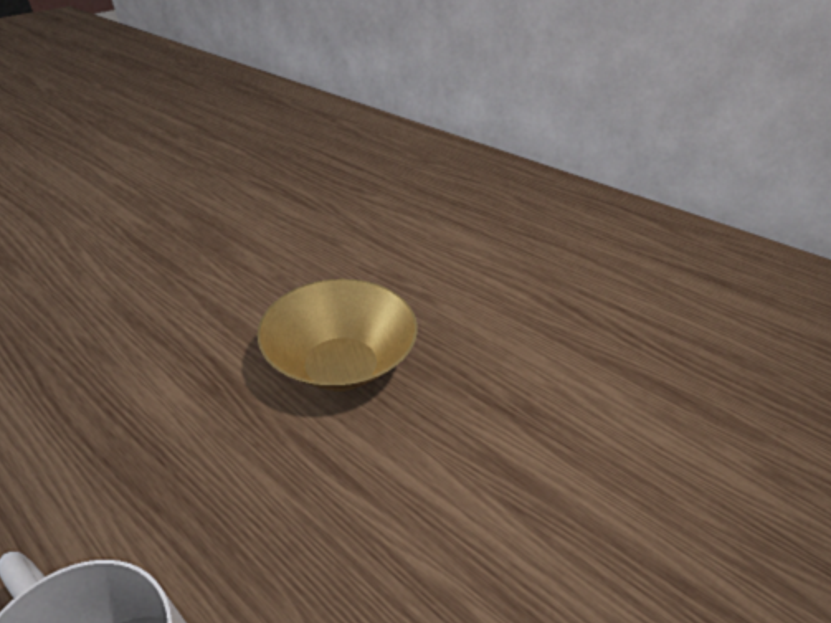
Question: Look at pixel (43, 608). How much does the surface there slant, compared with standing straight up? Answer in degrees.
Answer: 0

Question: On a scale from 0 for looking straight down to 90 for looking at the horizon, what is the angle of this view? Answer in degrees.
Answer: 50

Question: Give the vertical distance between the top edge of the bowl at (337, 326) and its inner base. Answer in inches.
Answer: 1.4

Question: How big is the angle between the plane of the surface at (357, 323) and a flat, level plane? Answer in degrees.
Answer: 52

